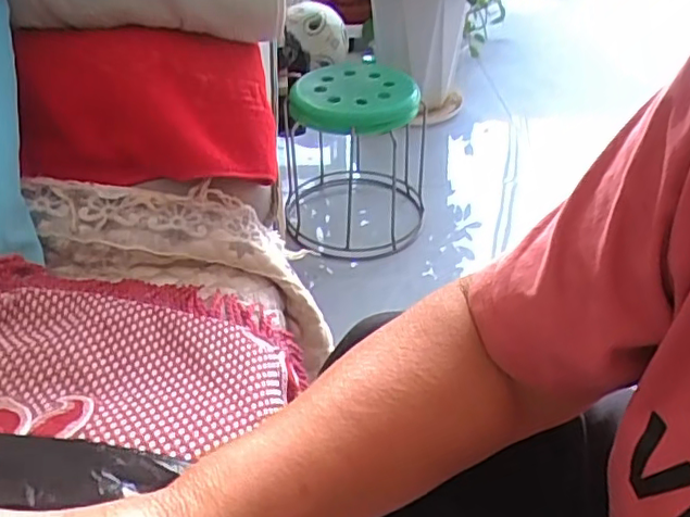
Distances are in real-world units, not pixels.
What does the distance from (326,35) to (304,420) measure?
5.501ft

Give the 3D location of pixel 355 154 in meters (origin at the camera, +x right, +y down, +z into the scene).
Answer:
(0.023, -0.216, 1.361)

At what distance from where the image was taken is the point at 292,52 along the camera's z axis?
133.5cm

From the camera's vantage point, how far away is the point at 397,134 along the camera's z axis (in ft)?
4.265

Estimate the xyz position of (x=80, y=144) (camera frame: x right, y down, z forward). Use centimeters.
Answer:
(-21.8, -9.4, 54.2)

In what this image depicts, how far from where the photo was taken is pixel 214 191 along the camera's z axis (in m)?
0.526

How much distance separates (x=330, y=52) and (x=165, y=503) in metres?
1.724

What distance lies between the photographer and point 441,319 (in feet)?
1.129

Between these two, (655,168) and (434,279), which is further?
(434,279)

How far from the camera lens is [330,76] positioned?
122.9 cm

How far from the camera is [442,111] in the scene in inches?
67.90

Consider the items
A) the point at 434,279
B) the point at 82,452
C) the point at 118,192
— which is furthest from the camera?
the point at 434,279

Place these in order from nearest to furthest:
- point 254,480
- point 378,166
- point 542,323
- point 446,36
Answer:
point 254,480 → point 542,323 → point 378,166 → point 446,36

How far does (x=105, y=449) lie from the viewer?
0.368 meters

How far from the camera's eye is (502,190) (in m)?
2.213

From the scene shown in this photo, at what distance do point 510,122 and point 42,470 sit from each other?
2064 millimetres

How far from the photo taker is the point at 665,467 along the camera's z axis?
0.282 m

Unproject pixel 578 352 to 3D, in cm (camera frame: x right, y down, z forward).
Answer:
(10.8, 4.3, 30.3)

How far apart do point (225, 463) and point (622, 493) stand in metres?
0.186

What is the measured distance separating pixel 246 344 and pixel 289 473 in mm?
212

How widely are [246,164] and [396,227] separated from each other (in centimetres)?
84.6

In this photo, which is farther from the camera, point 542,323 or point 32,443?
point 32,443
